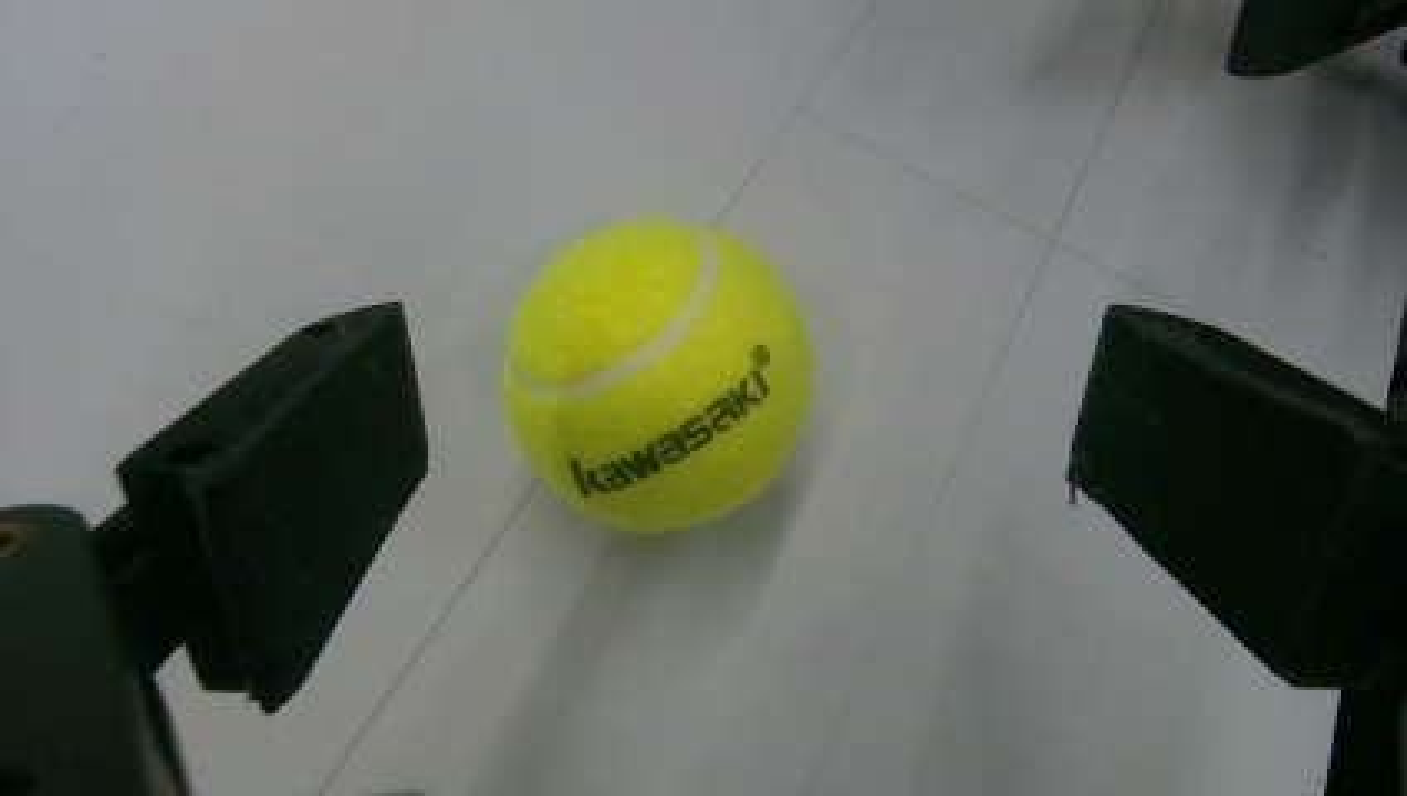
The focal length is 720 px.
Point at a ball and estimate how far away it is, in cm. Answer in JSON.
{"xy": [658, 376], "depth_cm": 12.9}
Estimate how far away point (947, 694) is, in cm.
17.1
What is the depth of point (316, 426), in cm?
7.3
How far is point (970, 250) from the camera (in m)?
0.224
